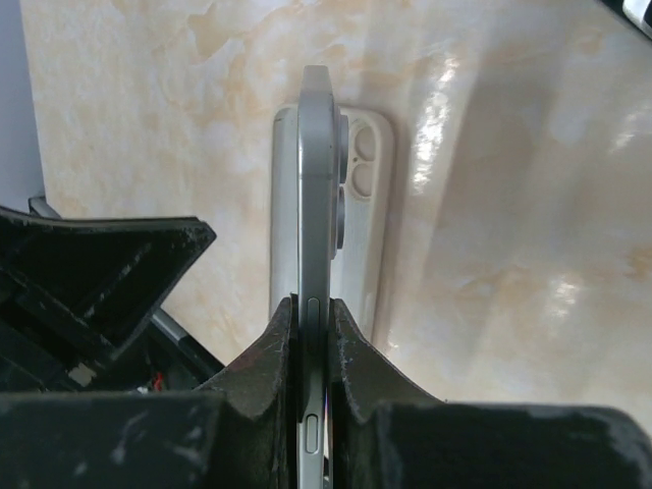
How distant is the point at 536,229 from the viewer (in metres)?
0.172

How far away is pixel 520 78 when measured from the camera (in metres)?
0.163

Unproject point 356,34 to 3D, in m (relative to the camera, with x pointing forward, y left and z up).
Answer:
(0.204, -0.014, 0.097)

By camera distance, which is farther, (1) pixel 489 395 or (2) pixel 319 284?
(1) pixel 489 395

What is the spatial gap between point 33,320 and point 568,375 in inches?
8.79

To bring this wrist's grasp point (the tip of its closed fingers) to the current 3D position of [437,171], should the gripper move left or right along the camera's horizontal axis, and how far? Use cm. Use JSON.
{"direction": "right", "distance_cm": 5.2}

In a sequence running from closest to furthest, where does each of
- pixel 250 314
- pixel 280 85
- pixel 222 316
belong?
pixel 280 85, pixel 250 314, pixel 222 316

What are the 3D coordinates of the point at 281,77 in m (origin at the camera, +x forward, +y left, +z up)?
(0.241, 0.024, 0.091)

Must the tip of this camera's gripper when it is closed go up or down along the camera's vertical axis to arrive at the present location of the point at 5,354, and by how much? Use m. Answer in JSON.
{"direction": "down", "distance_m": 0.022}

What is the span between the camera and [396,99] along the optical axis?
199 mm

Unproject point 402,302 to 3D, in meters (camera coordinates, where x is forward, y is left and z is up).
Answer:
(0.225, -0.039, -0.029)

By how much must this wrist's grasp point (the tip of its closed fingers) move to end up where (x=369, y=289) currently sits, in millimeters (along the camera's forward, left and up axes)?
(89, -26, -3)

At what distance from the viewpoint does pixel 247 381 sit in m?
0.079

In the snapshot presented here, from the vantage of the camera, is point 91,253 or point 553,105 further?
point 91,253

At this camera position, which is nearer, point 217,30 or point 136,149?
point 217,30

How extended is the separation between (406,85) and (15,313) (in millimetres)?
191

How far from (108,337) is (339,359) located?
0.505 feet

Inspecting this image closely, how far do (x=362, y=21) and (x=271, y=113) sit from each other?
3.01 inches

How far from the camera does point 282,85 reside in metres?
0.242

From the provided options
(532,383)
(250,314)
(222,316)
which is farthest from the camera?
(222,316)

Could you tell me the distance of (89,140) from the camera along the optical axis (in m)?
0.427

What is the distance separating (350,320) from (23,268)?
14.7 centimetres

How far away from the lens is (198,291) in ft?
1.185

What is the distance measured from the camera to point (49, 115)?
478 millimetres

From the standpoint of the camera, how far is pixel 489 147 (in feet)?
0.580

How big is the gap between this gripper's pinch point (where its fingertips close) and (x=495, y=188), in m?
0.090

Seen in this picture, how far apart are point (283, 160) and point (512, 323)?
0.150m
